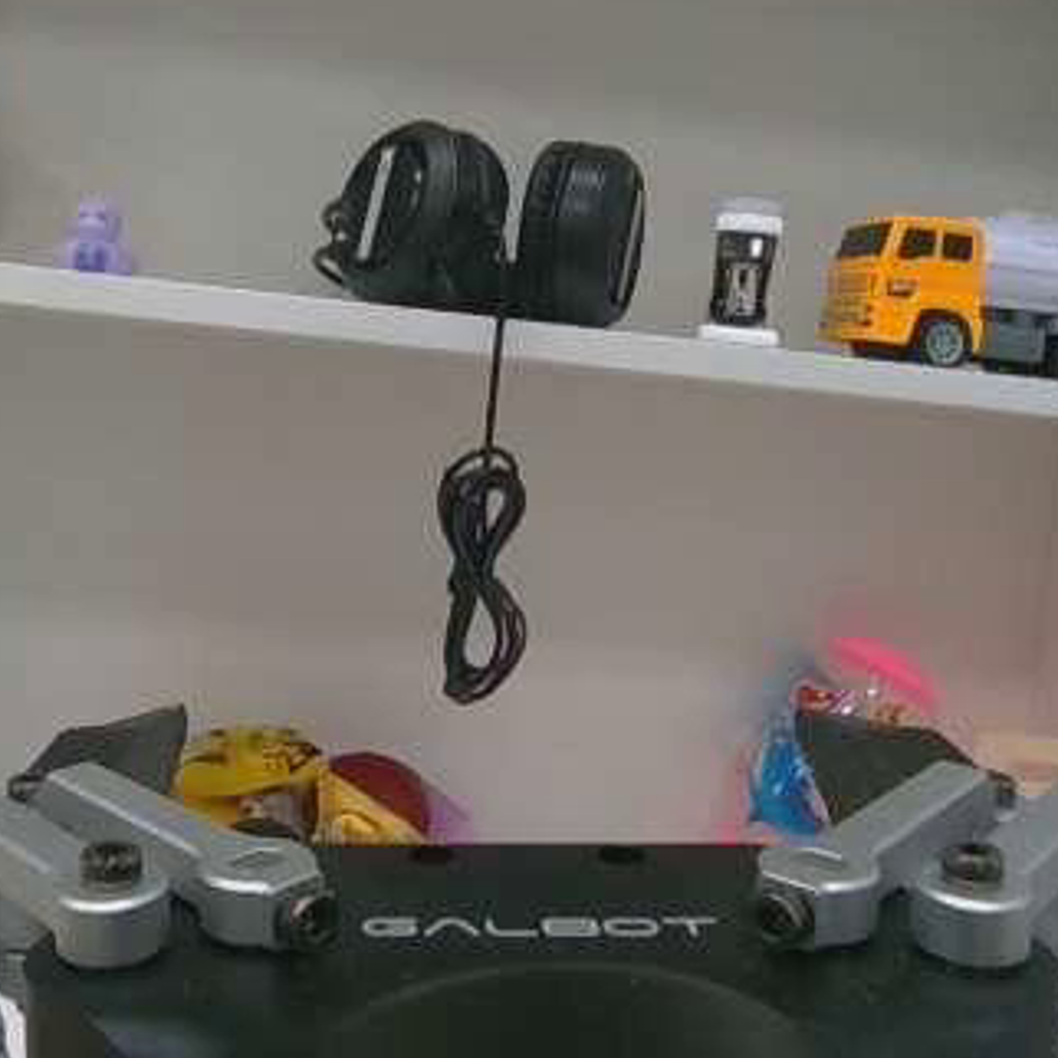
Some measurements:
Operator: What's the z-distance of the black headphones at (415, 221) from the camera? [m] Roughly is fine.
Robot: Its depth is about 0.63 m.
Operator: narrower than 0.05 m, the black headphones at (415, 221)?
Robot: No.
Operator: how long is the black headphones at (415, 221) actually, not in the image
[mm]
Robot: Around 164 mm long.
